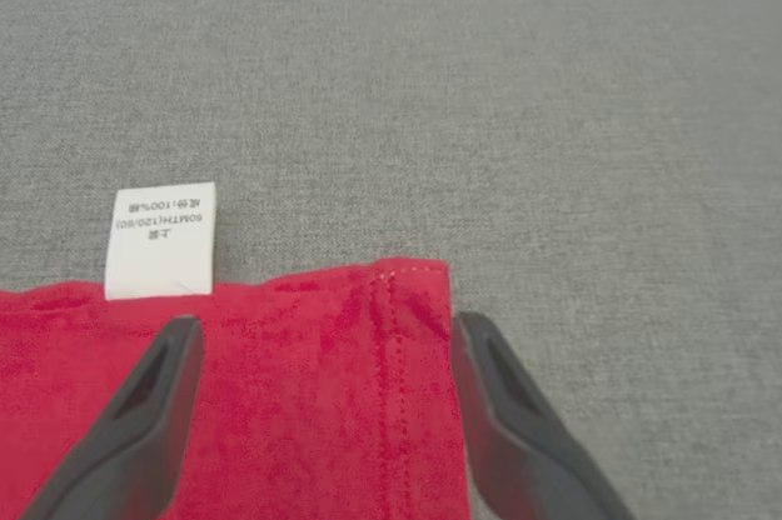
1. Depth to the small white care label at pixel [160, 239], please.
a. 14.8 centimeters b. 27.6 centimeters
a
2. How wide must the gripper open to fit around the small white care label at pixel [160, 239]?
2.5 centimeters.
